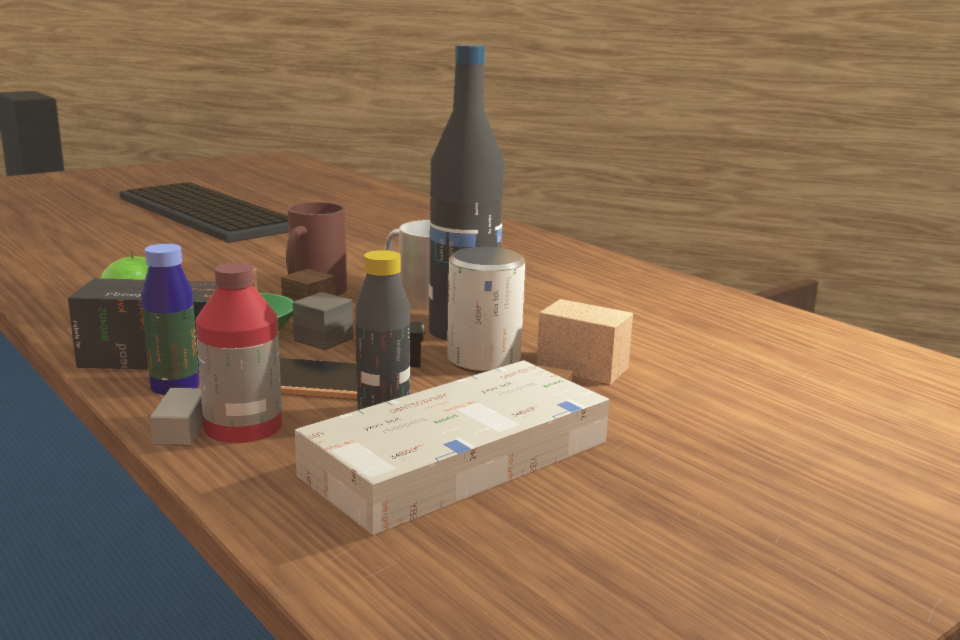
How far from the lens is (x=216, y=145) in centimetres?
391.3

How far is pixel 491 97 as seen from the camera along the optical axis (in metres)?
3.463

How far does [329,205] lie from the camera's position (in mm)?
1159

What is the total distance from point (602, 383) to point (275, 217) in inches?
27.78

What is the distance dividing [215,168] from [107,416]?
1.136 meters

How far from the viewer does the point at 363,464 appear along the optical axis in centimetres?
66.5

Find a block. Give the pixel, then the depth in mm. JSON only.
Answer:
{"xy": [323, 320], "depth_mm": 964}

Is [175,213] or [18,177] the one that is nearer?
[175,213]

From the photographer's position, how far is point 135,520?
2.380 m

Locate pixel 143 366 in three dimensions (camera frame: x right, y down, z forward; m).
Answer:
(-0.323, 0.045, 0.914)

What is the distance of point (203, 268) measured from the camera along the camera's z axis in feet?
4.051

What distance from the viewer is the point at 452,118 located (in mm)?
957

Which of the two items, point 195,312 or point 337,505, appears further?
point 195,312

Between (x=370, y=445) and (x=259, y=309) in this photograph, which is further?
(x=259, y=309)

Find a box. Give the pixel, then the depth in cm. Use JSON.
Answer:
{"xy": [585, 340], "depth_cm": 91.1}

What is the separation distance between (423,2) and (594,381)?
9.219ft

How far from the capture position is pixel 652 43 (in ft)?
10.558

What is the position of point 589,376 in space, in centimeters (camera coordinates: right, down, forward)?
(10.6, 5.5, 92.0)

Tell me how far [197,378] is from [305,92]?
9.864 feet
